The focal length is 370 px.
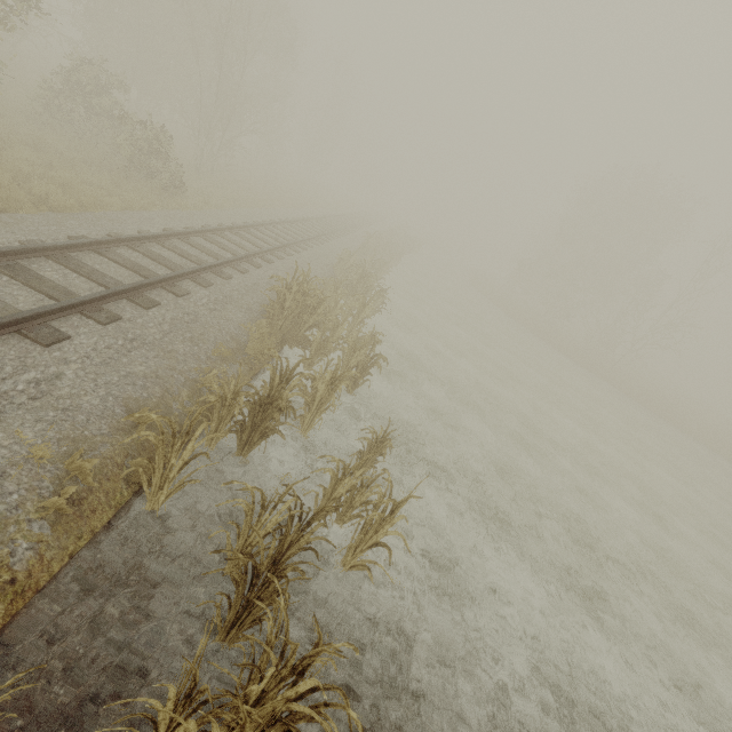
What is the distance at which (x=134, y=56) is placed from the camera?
72.7ft

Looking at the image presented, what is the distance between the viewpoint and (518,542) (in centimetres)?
781

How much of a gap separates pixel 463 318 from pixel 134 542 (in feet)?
76.9

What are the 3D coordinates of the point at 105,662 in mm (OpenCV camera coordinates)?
(-2377, 2712, 3344)

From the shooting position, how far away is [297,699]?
9.14ft

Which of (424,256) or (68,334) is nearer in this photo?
(68,334)

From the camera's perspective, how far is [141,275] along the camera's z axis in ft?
24.9

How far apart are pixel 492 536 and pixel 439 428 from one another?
3.36 meters

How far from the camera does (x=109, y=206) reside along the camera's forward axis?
10.8m

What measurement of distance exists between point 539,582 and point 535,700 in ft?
7.49

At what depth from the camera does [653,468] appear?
57.0 feet

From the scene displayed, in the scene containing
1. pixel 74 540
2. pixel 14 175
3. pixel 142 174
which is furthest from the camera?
pixel 142 174

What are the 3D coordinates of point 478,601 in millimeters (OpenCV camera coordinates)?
(1853, 3866, 6020)

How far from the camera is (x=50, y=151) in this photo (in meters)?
12.1

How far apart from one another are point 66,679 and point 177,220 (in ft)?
39.4

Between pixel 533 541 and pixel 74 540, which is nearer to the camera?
pixel 74 540

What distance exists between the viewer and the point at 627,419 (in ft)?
76.5

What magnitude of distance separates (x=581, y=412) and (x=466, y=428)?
39.3 ft

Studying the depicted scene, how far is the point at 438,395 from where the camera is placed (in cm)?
1228

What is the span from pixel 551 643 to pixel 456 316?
805 inches

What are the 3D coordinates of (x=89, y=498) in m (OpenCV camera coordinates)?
(-3.11, 1.49, 4.12)

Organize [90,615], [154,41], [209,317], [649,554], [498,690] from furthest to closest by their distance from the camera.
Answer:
[154,41], [649,554], [209,317], [498,690], [90,615]

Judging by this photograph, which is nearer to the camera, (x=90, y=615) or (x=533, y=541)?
(x=90, y=615)
